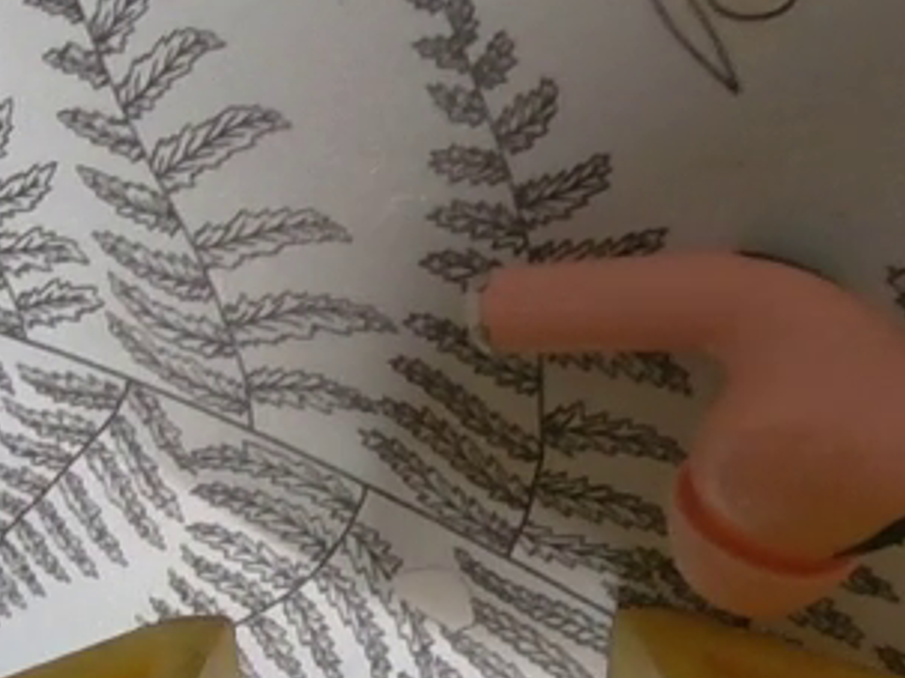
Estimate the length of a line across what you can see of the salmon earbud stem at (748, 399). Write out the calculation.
Physical span ≈ 2.4 cm
Edge pixels: (632, 259), (873, 548)
Apparent span = √((873 − 632)² + (548 − 259)²) = 376 px
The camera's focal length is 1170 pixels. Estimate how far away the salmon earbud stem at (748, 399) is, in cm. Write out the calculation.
Depth = focal length × physical span / apparent span = 1170 × 2.4 / 376 = 7.5 cm
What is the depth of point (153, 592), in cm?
11.4
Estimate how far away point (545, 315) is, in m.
0.084
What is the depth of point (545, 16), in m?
0.079
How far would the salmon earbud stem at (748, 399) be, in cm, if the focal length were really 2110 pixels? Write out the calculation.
Depth = focal length × physical span / apparent span = 2110 × 2.4 / 376 = 13.5 cm
